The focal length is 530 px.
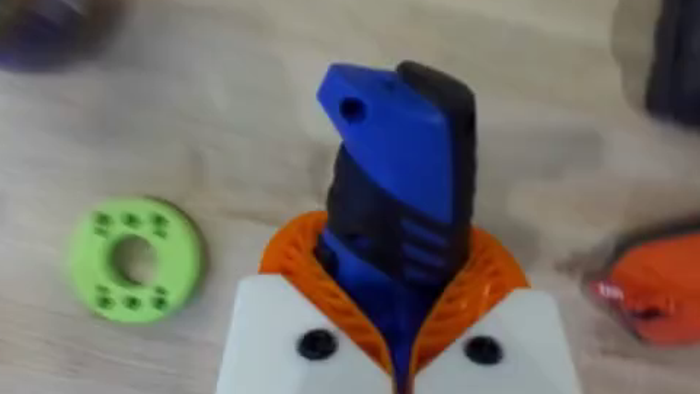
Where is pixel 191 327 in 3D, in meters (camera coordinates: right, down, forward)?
(-0.117, 0.098, 0.404)

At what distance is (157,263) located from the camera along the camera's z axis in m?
0.40

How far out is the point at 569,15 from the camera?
0.40 m

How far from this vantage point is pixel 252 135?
0.40m

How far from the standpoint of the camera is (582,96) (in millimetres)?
398

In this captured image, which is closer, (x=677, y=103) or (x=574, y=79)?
(x=677, y=103)

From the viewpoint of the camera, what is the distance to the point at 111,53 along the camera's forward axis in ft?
1.32

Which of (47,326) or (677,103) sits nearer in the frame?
(677,103)

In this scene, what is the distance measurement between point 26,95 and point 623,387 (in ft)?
1.64

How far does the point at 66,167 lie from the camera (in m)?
0.41

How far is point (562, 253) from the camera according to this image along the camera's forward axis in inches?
15.72

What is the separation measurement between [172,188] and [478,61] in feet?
0.81

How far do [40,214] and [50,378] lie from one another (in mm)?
121

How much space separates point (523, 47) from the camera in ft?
1.30

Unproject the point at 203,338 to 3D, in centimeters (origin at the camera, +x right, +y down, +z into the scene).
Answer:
(-10.9, 10.6, 40.4)

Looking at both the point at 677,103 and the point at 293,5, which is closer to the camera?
the point at 677,103

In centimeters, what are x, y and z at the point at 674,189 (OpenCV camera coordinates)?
(25.4, -0.6, 39.7)

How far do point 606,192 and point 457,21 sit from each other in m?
0.17

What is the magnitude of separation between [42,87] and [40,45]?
0.188 feet

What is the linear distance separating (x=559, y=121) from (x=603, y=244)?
10.2cm

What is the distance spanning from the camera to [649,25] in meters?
0.40
